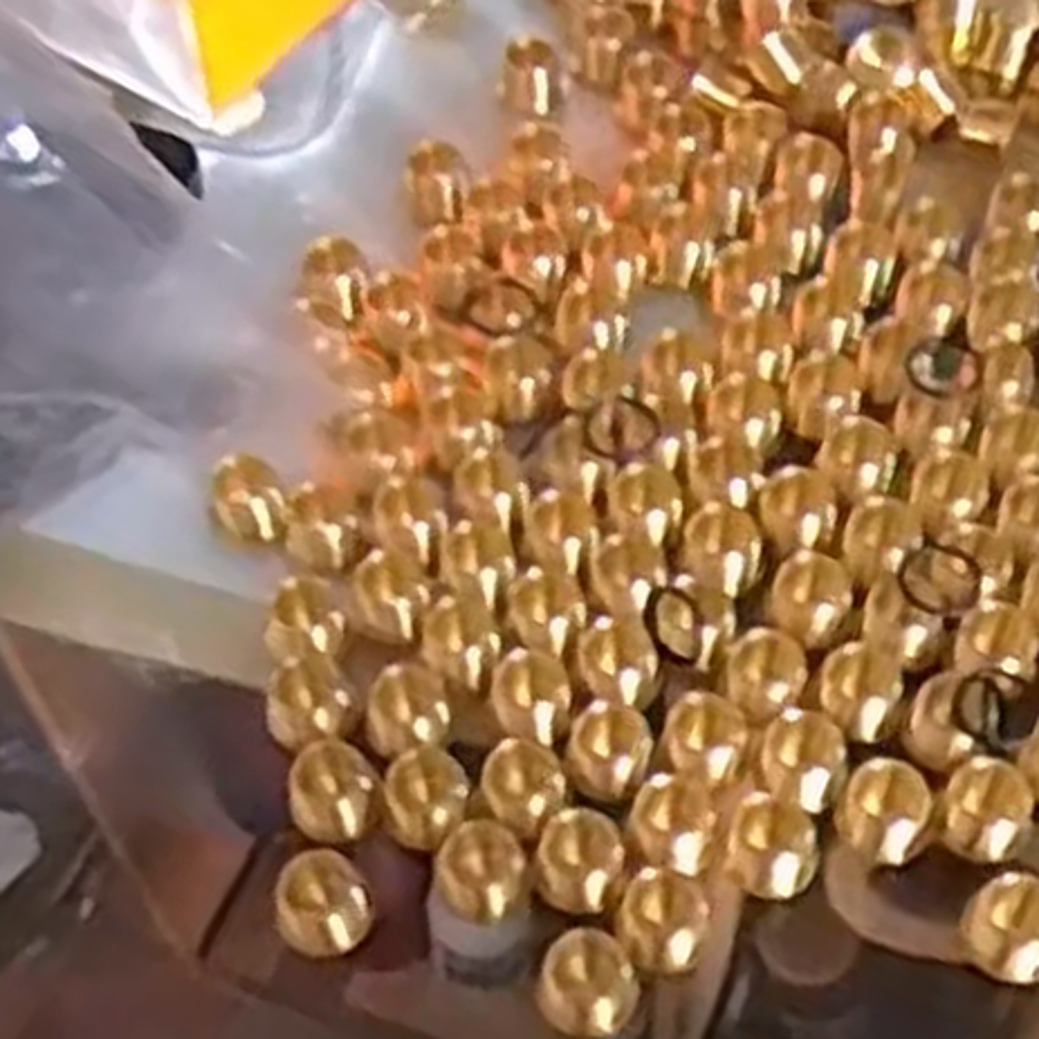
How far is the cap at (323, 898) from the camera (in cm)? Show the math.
Endpoints: (323, 848), (323, 961)
Actual span ≈ 2.5 cm
Span in pixels = 961 − 848 = 113 px
Focal length ≈ 1790 px
Distance from the camera = focal length × actual span ÷ span in pixels = 1790 × 2.5 ÷ 113 = 39.6 cm
